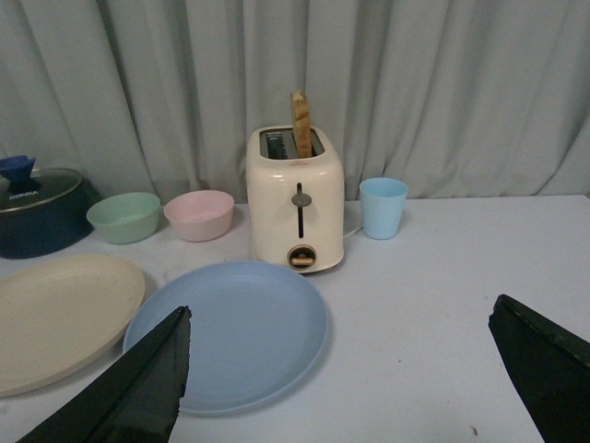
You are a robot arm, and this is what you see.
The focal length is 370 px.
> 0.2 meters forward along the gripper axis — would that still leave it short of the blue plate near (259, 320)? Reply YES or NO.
YES
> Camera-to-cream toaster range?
0.452 meters
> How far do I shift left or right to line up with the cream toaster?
0.008 meters to the left
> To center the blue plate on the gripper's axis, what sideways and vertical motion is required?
0.053 meters to the left, then 0.257 meters down
